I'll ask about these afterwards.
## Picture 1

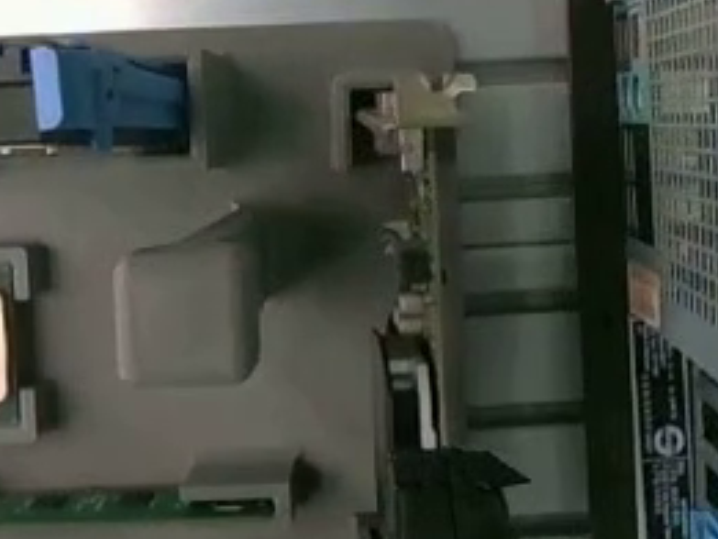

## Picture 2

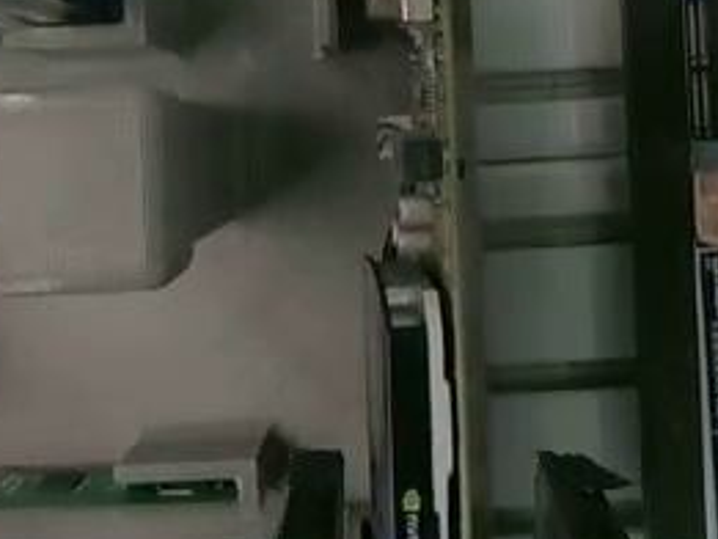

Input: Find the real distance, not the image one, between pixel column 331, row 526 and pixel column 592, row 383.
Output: 19.1 centimetres.
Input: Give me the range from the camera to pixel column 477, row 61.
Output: 29.1 centimetres.
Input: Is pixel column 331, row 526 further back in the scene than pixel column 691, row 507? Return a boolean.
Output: False
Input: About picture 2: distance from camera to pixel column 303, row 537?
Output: 11.9 centimetres.
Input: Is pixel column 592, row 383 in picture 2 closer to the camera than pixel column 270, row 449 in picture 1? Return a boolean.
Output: True
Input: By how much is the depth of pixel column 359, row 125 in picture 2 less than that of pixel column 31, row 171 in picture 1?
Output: 8.2 centimetres.
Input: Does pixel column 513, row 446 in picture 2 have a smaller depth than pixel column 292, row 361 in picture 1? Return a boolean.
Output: True
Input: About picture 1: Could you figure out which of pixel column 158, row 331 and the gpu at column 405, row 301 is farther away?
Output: The gpu at column 405, row 301.
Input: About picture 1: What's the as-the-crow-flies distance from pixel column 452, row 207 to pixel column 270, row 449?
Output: 12.6 centimetres.
